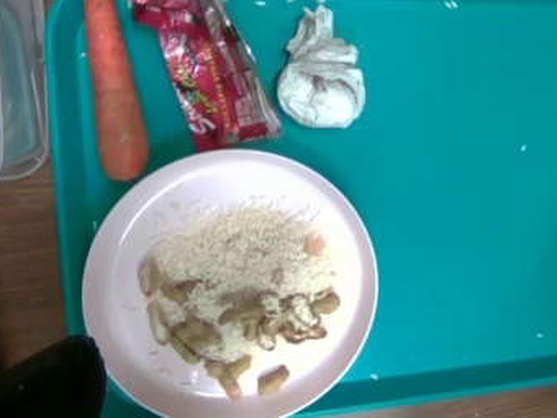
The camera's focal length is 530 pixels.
Does shifting the gripper rightward move it toward the red wrapper? Return a boolean. false
To avoid a collision with the carrot, should the gripper sidestep left or right? right
Assuming the red wrapper stays put, should the carrot be carried down or up in the picture to reach it? up
